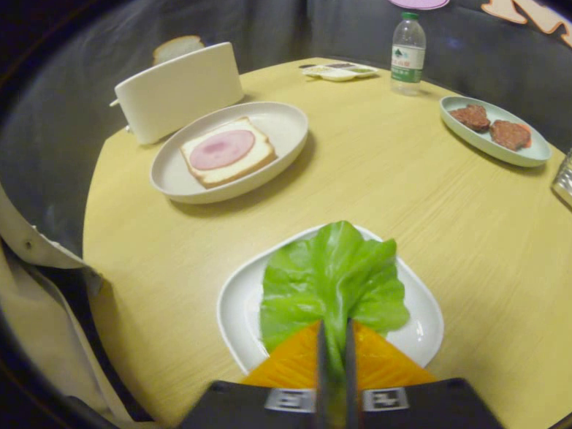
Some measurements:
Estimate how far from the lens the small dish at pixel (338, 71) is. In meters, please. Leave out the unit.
0.470
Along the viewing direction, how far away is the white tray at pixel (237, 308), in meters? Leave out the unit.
0.164
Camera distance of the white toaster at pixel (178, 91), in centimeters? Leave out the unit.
32.9
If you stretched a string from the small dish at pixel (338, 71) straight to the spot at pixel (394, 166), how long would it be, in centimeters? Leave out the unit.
39.5
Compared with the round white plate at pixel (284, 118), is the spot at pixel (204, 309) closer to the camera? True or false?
true
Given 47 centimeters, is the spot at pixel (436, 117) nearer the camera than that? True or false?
true
